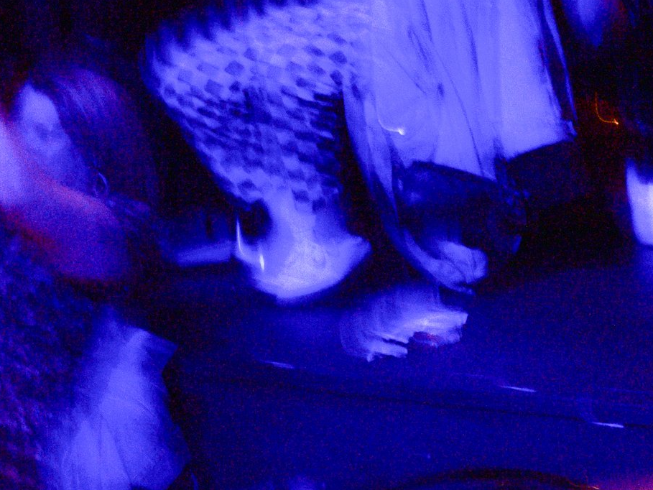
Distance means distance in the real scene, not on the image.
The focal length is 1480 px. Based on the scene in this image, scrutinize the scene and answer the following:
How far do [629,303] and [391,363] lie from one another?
0.58 meters

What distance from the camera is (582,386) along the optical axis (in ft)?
9.31

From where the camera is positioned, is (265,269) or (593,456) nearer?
(593,456)

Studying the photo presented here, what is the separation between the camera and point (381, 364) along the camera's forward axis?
3.25 m

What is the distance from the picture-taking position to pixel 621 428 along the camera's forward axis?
278 cm

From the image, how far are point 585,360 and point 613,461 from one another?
247 mm

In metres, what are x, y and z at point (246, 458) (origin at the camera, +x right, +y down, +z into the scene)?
(-0.18, 0.50, 3.52)

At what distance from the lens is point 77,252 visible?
10.3ft

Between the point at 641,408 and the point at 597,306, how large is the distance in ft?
2.29

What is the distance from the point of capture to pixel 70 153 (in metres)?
3.19

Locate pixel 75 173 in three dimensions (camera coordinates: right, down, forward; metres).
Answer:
(-0.53, -0.15, 3.18)

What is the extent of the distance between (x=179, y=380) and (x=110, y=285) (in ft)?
1.42

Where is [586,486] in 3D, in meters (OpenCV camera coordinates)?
(0.41, 0.38, 2.33)

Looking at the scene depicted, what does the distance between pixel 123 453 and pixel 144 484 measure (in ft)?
0.30

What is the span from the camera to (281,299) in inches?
154

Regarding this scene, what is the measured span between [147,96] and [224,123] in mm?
455

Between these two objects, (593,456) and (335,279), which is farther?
(335,279)

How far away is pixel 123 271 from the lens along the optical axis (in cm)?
319

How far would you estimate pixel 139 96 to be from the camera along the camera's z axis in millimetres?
4356

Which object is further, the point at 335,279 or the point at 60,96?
the point at 335,279

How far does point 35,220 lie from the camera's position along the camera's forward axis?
3140 millimetres
